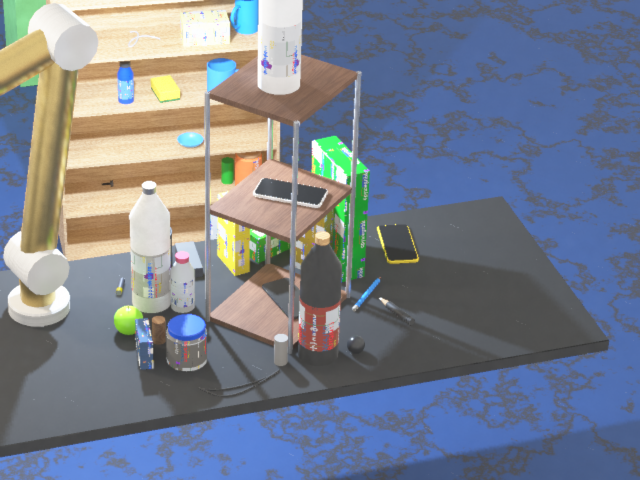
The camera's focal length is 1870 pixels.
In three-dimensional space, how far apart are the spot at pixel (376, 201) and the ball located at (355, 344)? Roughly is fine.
about 177 centimetres
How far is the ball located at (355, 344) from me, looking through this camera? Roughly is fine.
about 406 centimetres
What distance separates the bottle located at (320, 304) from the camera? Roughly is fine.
about 396 centimetres
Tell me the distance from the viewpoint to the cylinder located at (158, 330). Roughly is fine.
about 407 centimetres
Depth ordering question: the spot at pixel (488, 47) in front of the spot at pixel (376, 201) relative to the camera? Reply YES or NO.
NO
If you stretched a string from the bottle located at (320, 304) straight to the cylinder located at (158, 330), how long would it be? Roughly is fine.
about 38 centimetres
